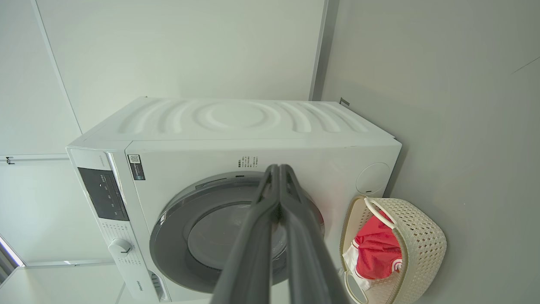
Operator: What distance separates the point at (82, 111) from the camera, in centimeters?
Robot: 93.9
Operator: How far does the point at (275, 7) lie from the point of view of this shot, in centimeters?
Robot: 89.2
Operator: Okay, the point at (190, 87) versus the point at (223, 193): which one's closer to the camera?
Robot: point at (223, 193)
Operator: What depth would a depth sensor at the camera report for the point at (206, 74), in centimeters?
Robot: 97.5
Operator: Need depth of the point at (171, 11) from the camera. Answer in centimeters.
Robot: 83.0
